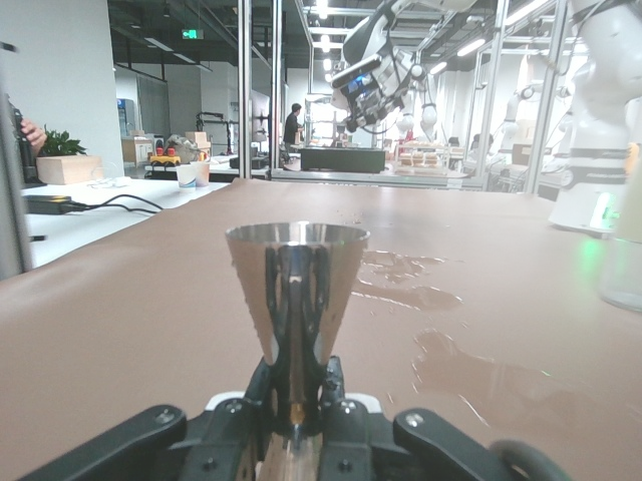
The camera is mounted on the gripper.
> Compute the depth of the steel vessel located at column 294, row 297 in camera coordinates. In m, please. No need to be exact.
approx. 0.10 m
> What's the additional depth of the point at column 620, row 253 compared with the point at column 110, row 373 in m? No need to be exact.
approx. 0.17 m
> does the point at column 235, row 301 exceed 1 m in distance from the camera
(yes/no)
no
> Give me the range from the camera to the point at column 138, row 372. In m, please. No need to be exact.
approx. 0.31 m
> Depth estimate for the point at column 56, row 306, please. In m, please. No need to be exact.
approx. 0.41 m
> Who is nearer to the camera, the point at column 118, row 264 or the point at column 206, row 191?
the point at column 118, row 264
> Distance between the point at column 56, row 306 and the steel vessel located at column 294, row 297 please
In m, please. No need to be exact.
approx. 0.42 m
